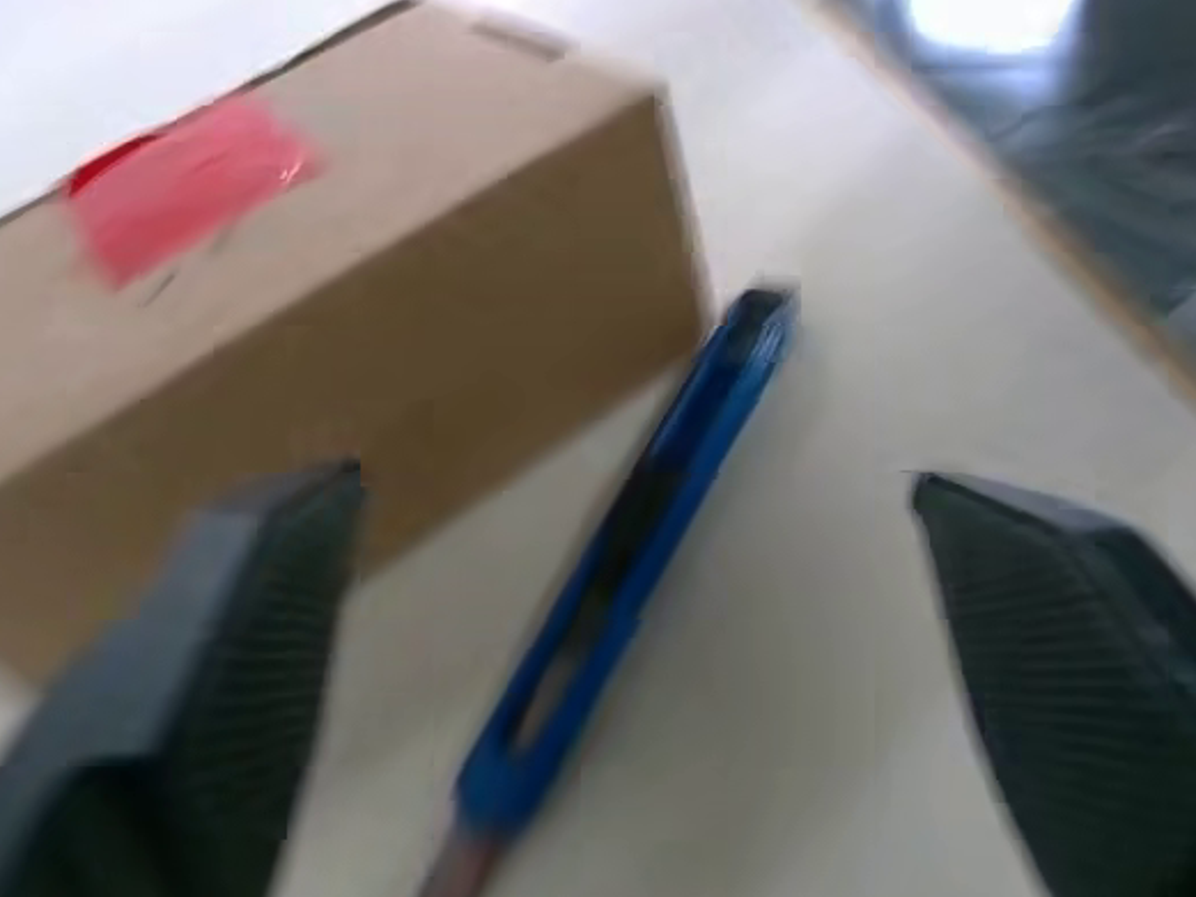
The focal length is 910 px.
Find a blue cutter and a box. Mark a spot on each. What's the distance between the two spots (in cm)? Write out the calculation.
Blue cutter: pixel (664, 471), depth ≈ 17.2 cm
Box: pixel (409, 253), depth ≈ 14.1 cm
Difference across the image ≈ 5.5 cm
Depth difference = 17.2 - 14.1 = 3.1 cm
Straight-line distance = √(difference across the image² + depth difference²) = √(5.5² + 3.1²) = 6.3 cm
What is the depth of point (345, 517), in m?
0.09
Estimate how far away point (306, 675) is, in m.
0.08
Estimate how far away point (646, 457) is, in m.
0.17
